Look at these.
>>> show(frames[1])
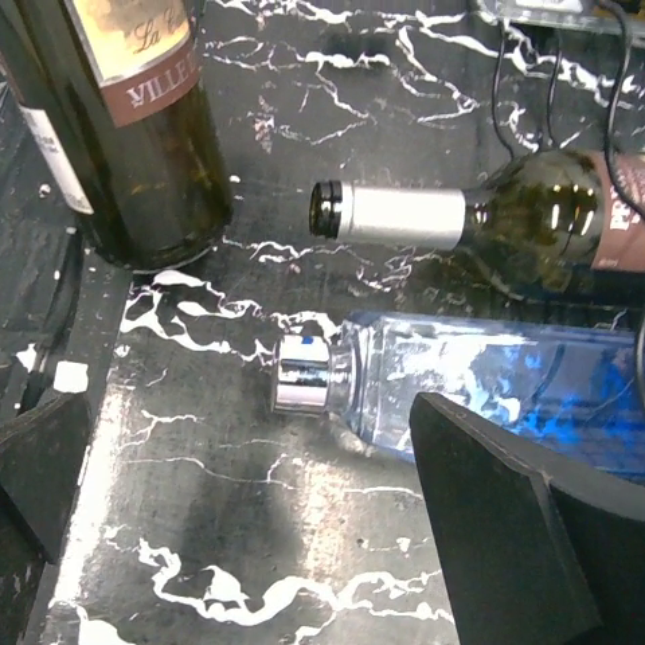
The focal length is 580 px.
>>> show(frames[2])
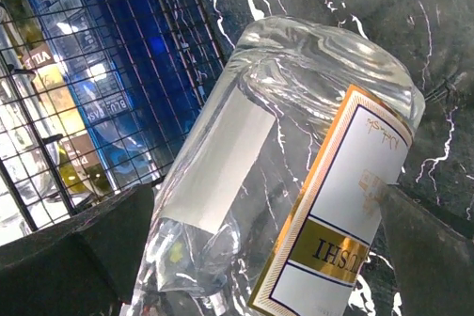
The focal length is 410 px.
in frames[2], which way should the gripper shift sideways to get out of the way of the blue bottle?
Right
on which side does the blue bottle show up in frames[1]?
Right
